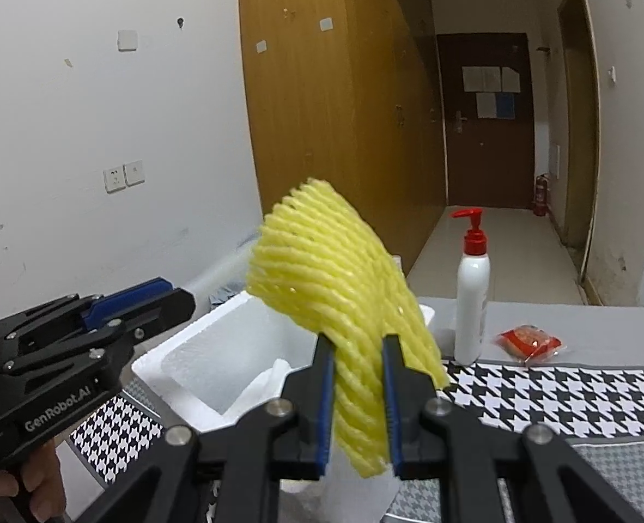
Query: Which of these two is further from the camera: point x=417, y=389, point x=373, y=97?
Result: Point x=373, y=97
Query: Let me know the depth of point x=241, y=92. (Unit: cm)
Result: 150 cm
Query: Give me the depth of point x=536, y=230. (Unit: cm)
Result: 266 cm
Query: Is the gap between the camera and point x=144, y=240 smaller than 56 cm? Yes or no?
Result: No
